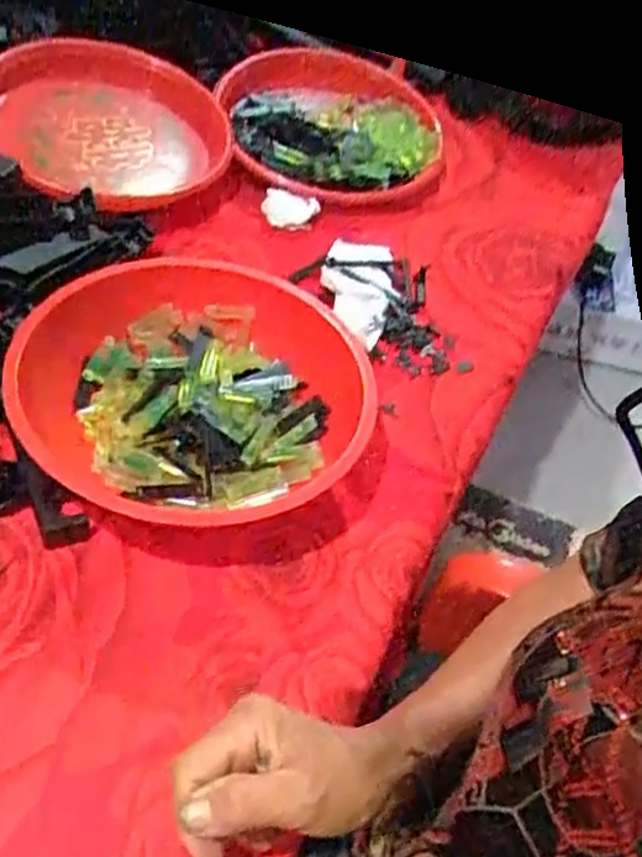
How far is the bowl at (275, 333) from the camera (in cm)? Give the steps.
Opposite edges: (1, 392), (378, 392)
Real size ≈ 26.9 cm
Size in pixels = 378 - 1 = 377 px
Focal length ≈ 800 px
Distance from the camera = focal length × real size / size in pixels = 800 × 26.9 / 377 = 57.1 cm
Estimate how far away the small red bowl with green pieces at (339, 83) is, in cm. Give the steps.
Opposite edges: (214, 90), (443, 167)
Real size ≈ 25.3 cm
Size in pixels = √((443 - 214)² + (167 - 90)²) = 242 px
Distance from the camera = focal length × real size / size in pixels = 800 × 25.3 / 242 = 83.6 cm
